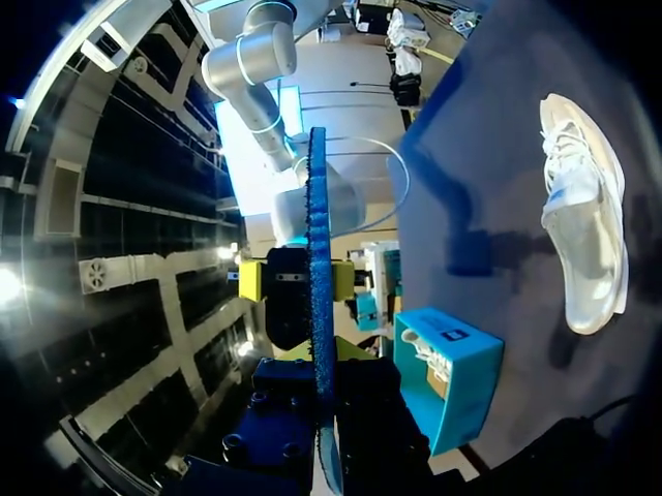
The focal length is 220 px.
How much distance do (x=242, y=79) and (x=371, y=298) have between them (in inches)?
70.24

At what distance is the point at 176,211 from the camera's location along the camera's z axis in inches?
144.72

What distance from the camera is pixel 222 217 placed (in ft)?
17.02

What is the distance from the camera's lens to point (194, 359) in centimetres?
358.9

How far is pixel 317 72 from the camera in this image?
6.054 ft

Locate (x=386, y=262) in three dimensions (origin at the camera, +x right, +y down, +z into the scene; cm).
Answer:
(49.1, 8.1, 182.5)

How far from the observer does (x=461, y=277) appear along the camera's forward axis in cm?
48.7

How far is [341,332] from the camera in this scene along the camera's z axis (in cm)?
251.8

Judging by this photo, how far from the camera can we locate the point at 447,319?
1.701 feet

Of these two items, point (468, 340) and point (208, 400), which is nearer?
point (468, 340)

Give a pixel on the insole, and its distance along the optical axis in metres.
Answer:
(317, 237), 0.074 metres

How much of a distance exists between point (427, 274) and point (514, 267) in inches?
15.86

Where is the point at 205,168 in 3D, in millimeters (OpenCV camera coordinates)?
(-3076, -2110, 4539)

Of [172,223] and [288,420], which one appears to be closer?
[288,420]

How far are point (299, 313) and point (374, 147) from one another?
219.7 centimetres

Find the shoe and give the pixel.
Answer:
[585,207]

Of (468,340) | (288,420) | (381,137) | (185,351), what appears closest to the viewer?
(288,420)

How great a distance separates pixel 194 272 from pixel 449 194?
4903 mm

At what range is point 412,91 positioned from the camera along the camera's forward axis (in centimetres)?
168.2
